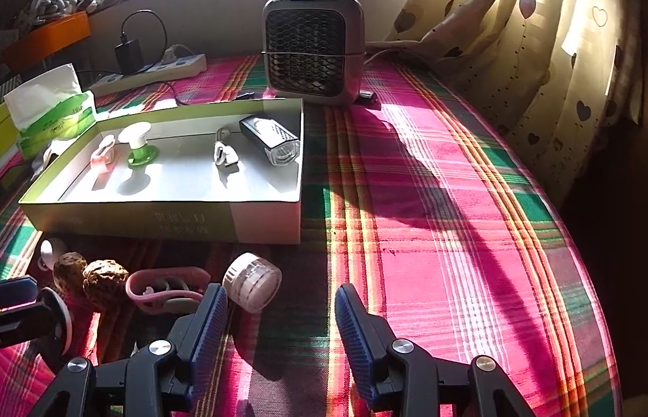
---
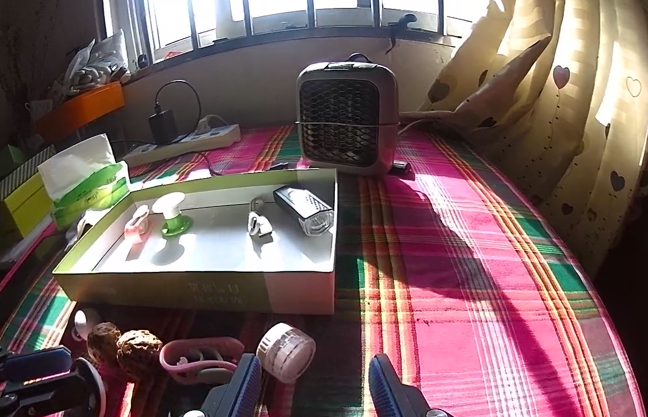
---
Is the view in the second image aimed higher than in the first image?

yes

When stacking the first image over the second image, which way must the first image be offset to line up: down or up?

down

